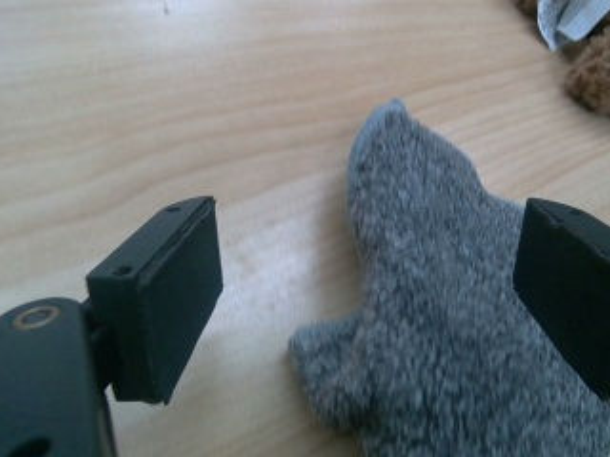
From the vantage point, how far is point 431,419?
119 millimetres

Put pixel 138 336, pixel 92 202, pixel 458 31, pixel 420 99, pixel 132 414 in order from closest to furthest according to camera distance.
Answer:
1. pixel 138 336
2. pixel 132 414
3. pixel 92 202
4. pixel 420 99
5. pixel 458 31

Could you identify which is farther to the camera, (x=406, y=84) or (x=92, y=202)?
(x=406, y=84)

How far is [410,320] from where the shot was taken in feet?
0.420

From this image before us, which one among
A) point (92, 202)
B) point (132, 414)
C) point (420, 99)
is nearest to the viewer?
point (132, 414)

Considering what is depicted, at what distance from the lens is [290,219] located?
0.166 metres

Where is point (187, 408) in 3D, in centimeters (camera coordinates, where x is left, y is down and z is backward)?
(3.5, 5.4, -12.8)

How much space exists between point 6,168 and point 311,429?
137mm

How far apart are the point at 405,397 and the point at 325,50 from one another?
175 mm

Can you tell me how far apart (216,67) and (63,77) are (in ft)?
0.200

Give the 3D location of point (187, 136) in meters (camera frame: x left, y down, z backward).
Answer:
(0.047, -0.038, -0.174)

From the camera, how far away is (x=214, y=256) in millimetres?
104

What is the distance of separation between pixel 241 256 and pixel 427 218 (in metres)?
0.070

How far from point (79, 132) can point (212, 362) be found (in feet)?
0.333

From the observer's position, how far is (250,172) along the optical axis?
172 millimetres

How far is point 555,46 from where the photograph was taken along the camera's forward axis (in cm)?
27.1

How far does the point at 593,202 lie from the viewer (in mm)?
207

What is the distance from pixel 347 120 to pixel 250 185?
0.201 feet

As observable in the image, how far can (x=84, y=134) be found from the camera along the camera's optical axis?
0.165 metres

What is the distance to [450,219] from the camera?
0.504 feet

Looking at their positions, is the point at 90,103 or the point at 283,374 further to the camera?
the point at 90,103

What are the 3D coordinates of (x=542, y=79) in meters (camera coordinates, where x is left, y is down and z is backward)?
(-0.152, -0.096, -0.251)

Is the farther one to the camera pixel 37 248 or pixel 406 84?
pixel 406 84
